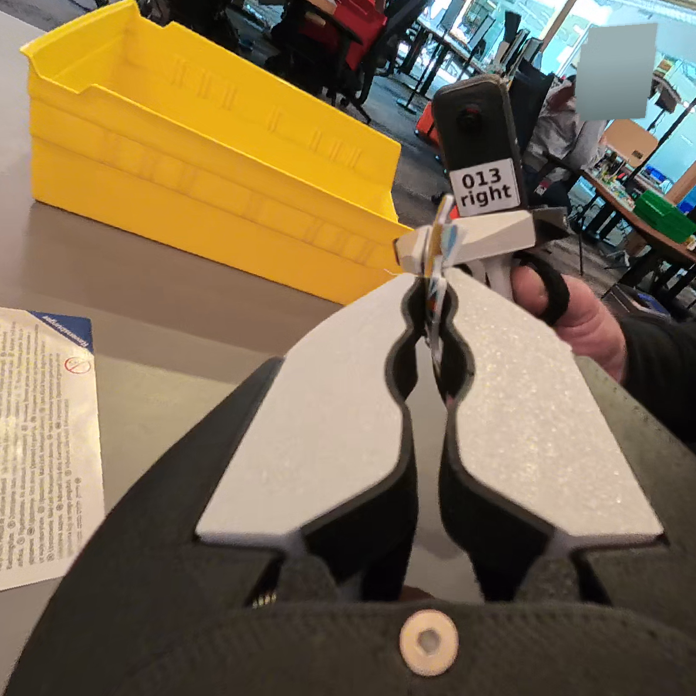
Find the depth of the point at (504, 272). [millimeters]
~184 millimeters

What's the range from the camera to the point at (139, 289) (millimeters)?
~352 millimeters

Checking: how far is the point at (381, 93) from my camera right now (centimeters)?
~475.8 centimeters

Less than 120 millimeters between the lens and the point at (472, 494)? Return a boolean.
true

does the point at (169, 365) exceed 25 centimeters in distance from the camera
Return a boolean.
true

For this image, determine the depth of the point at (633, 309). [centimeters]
~222.9 centimeters

